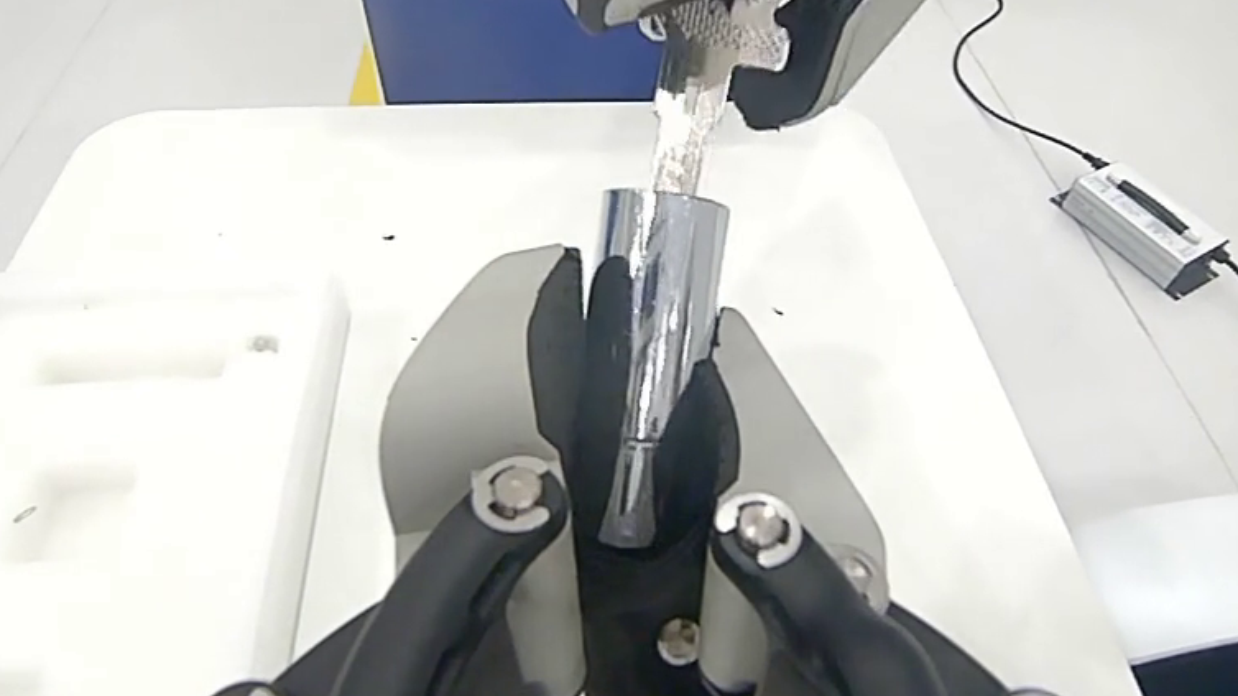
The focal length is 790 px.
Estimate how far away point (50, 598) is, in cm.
31.8
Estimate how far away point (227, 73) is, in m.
1.61
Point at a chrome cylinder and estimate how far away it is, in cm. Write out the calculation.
Pixel: (669, 237)
Edge pixels: (631, 546), (667, 193)
Size in pixels = sqrt((667 - 631)^2 + (546 - 193)^2) = 355 px
True size ≈ 4.7 cm
Depth = focal length * true size / size in pixels = 790 * 4.7 / 355 = 10.5 cm
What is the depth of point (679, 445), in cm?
10.3
